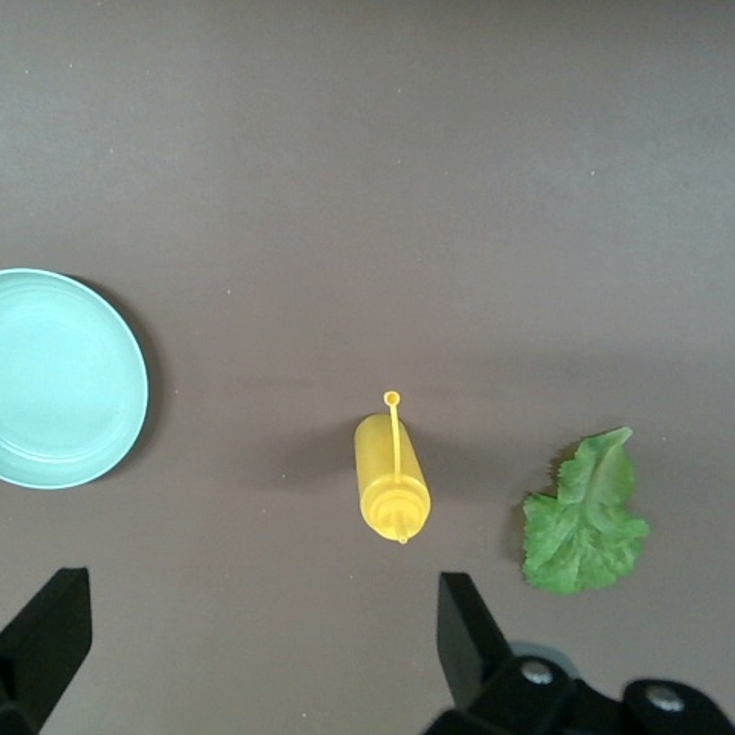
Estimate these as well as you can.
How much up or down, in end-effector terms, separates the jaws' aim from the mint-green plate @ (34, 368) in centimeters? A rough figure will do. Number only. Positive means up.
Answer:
2
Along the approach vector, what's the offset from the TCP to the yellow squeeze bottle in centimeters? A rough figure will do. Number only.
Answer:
22
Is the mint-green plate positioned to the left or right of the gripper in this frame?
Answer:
left
